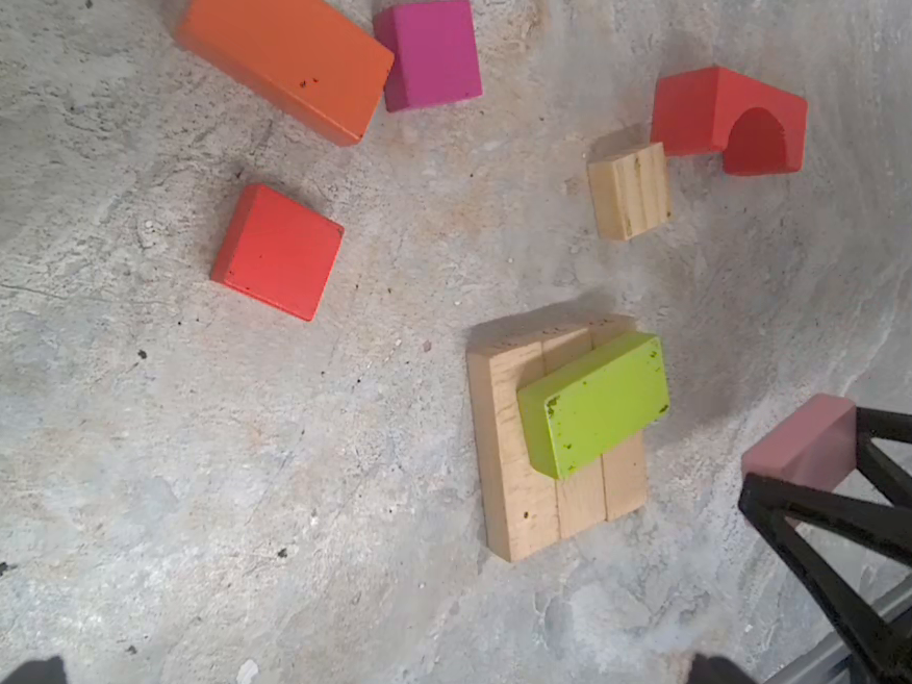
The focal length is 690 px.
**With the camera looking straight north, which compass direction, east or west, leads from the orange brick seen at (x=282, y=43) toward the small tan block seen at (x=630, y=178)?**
East.

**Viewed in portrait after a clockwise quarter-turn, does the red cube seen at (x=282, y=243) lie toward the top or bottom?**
Top.

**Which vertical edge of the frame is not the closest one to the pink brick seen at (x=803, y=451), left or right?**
Left.

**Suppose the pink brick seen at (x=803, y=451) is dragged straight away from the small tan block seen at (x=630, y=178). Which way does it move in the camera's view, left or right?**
Right.

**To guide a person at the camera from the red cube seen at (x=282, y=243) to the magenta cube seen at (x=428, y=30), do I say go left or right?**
Right.

